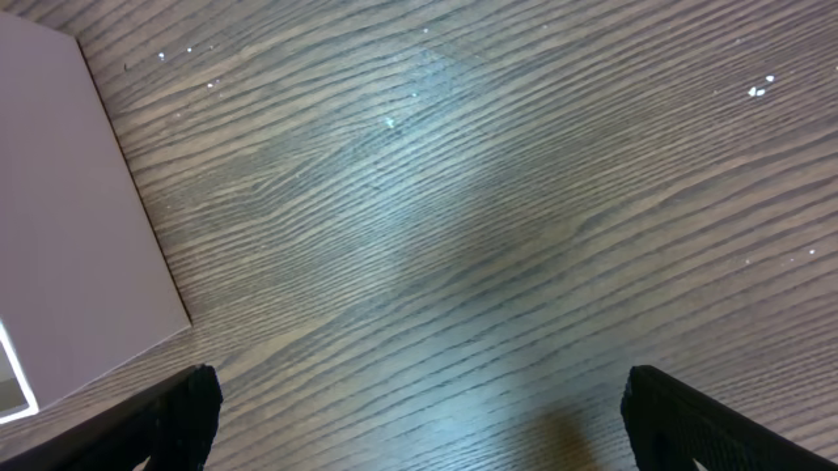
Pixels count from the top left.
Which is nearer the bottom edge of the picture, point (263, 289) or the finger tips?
the finger tips

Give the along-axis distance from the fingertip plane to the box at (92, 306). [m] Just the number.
0.096

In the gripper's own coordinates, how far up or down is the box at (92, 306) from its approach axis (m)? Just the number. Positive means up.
-0.044

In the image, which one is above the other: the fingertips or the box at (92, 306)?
the box at (92, 306)

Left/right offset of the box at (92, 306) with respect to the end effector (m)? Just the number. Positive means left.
0.155

